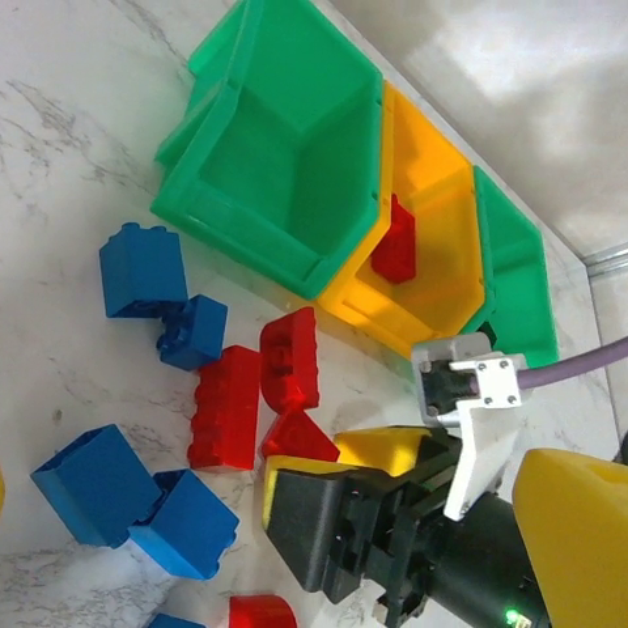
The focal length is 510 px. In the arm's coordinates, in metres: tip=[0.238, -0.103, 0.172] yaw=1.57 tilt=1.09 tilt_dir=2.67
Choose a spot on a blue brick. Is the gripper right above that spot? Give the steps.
Blue brick: pixel (94, 483)
Where the gripper would land: (1, 496)
Gap right in the picture: about 0.027 m
Gap up in the picture: about 0.005 m
Picture right, in the arm's axes = (cos(yaw), sin(yaw)) = (cos(1.57), sin(1.57)) = (0.001, 1.000)
Picture up, in the arm's axes = (-sin(yaw), cos(yaw)) = (-1.000, 0.001)
Move = gap right * picture right + gap up * picture up = 0.027 * (0.001, 1.000) + 0.005 * (-1.000, 0.001) = (-0.005, 0.027) m
Target = tip + move = (0.238, -0.103) + (-0.005, 0.027) = (0.233, -0.076) m
Length of the move = sqrt((-0.005)^2 + 0.027^2) = 0.027 m
Lined up (within 0.02 m)? 0.027 >= 0.02, so no
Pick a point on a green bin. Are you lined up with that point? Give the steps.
Green bin: pixel (270, 157)
Where the gripper would land: (1, 496)
Gap right in the picture: about 0.145 m
Gap up in the picture: about 0.248 m
Picture right, in the arm's axes = (cos(yaw), sin(yaw)) = (cos(1.57), sin(1.57)) = (0.001, 1.000)
Picture up, in the arm's axes = (-sin(yaw), cos(yaw)) = (-1.000, 0.001)
Move = gap right * picture right + gap up * picture up = 0.145 * (0.001, 1.000) + 0.248 * (-1.000, 0.001) = (-0.248, 0.145) m
Target = tip + move = (0.238, -0.103) + (-0.248, 0.145) = (-0.010, 0.042) m
Length of the move = sqrt((-0.248)^2 + 0.145^2) = 0.287 m
Lined up (within 0.02 m)? 0.287 >= 0.02, so no
